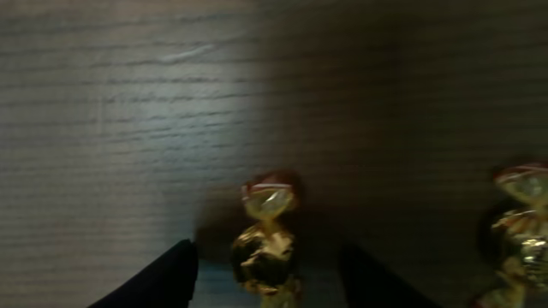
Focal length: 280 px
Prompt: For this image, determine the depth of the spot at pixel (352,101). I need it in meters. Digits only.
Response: 0.091

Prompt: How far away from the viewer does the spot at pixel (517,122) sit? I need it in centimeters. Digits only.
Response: 9.2

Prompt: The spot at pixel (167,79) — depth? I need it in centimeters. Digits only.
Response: 9.1

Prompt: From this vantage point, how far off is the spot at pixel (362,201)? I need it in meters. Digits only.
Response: 0.098

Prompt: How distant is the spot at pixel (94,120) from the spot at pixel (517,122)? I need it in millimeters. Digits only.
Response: 141

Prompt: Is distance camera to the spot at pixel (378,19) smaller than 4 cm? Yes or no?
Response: No

